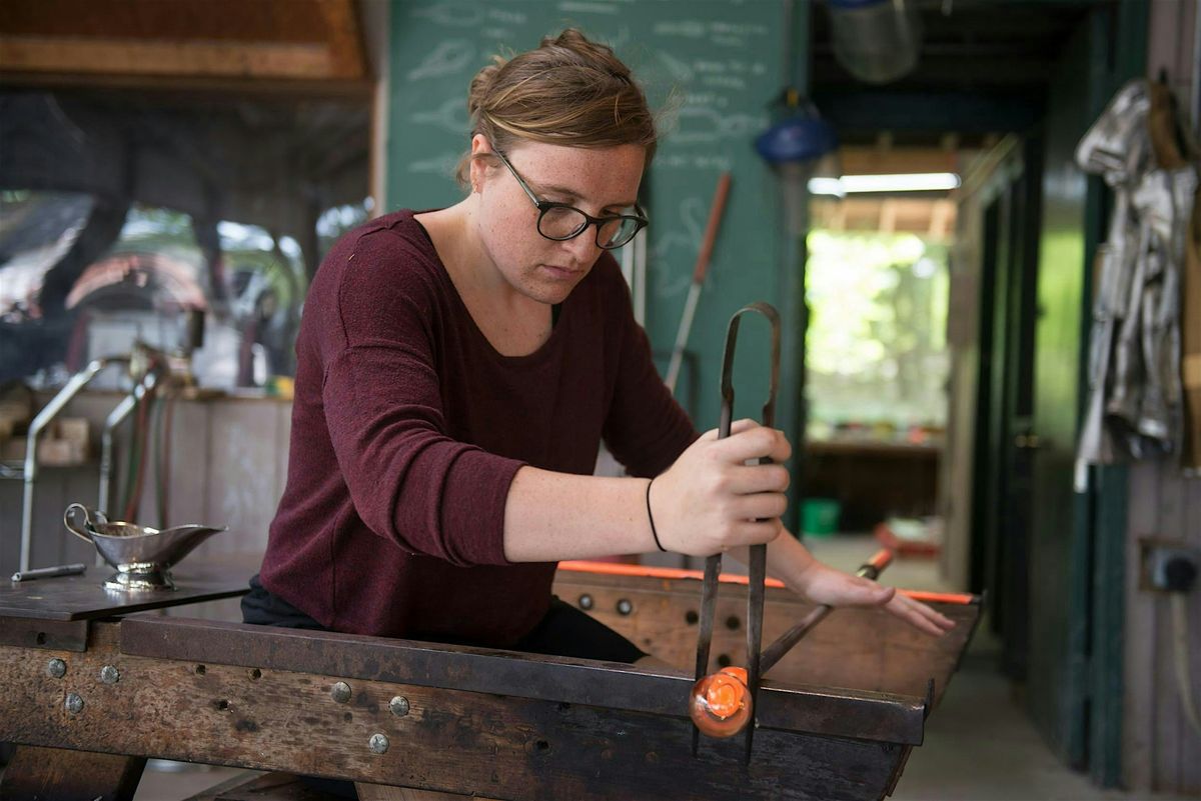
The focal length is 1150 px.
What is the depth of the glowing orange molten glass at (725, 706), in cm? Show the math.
Edges: (723, 667), (722, 738)
Physical size ≈ 7.1 cm
Size in pixels = √((723 − 722)² + (738 − 667)²) = 71 px
Depth = focal length × physical size ÷ size in pixels = 1150 × 7.1 ÷ 71 = 115.0 cm
